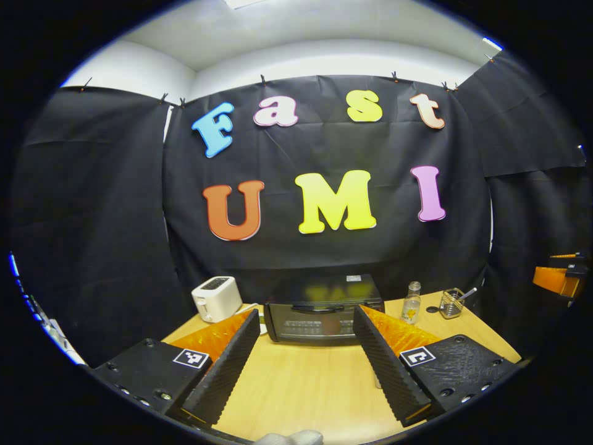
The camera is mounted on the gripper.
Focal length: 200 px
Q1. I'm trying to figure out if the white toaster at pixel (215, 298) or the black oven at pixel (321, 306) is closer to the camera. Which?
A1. Pretty sure it's the black oven.

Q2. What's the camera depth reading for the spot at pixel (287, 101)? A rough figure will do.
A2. Looks like 82 centimetres.

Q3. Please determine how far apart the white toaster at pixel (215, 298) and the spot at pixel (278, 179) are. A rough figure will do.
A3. Somewhere around 60 centimetres.

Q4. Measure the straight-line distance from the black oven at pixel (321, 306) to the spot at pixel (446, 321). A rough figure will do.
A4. Roughly 46 centimetres in a straight line.

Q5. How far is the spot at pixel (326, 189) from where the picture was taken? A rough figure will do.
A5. The spot at pixel (326, 189) sits about 82 centimetres away.

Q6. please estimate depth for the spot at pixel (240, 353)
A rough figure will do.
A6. Depth: 9 centimetres.

